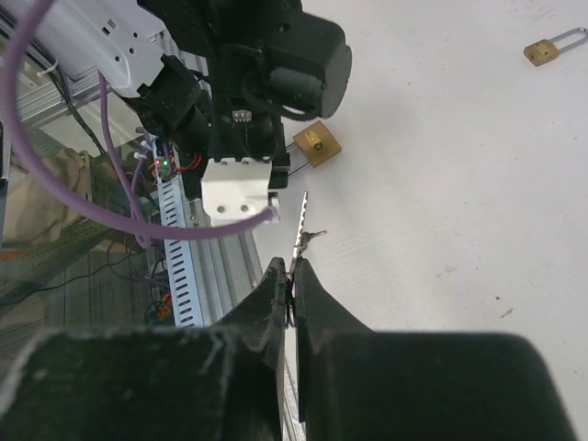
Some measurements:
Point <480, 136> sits 43.7 centimeters from the camera.
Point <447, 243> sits 39.9 centimeters from the camera.
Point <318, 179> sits 47.5 centimeters from the camera.
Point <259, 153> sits 33.1 centimeters from the camera.
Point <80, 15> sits 34.3 centimeters from the camera.
